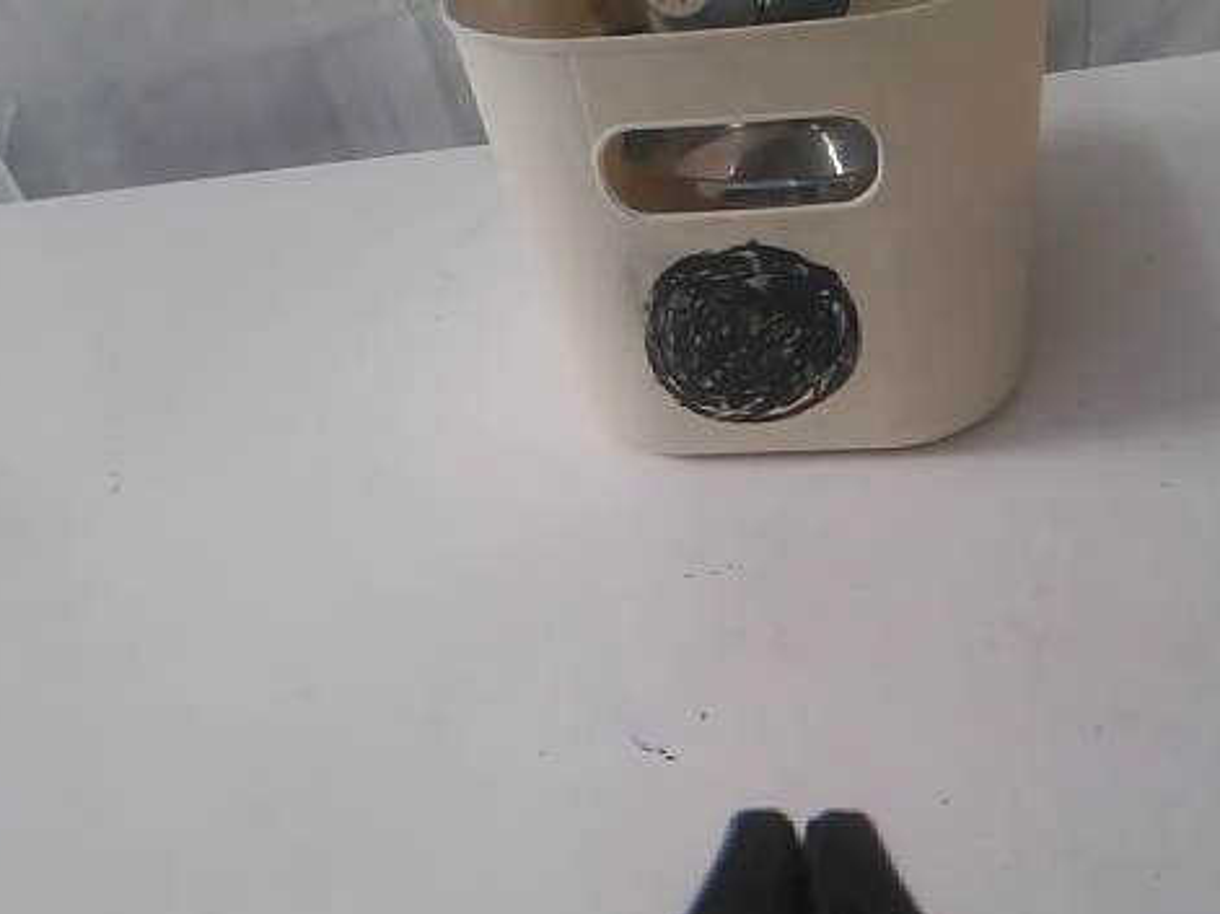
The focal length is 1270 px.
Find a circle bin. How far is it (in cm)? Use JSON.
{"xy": [778, 218], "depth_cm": 36.3}
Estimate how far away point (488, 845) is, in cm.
31.3
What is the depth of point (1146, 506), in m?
0.390
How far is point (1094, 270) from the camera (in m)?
0.509
